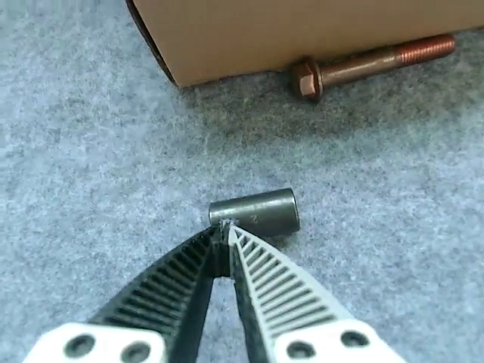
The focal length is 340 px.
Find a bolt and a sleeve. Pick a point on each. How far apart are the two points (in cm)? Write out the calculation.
Bolt: at (374, 60), depth ≈ 15.0 cm
Sleeve: at (255, 212), depth ≈ 13.1 cm
Gap across the image ≈ 8.4 cm
Depth gap = 15.0 - 13.1 = 1.9 cm
Distance = √(gap across the image² + depth gap²) = √(8.4² + 1.9²) = 8.6 cm
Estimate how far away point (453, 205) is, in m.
0.138
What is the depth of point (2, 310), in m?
0.144
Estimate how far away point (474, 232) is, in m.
0.134
